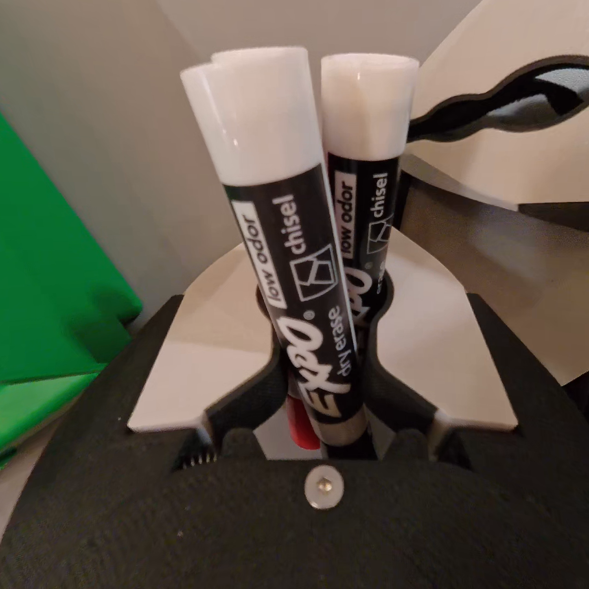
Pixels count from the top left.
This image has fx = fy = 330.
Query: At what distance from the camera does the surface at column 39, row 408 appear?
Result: 10.7 centimeters
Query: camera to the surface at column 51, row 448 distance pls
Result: 6.7 centimeters
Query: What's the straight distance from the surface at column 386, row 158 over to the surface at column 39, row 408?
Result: 11.7 centimeters
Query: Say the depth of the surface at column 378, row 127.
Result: 5.7 centimeters
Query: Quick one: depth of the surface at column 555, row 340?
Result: 13.7 centimeters
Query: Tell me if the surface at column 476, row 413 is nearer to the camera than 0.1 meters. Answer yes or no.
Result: yes
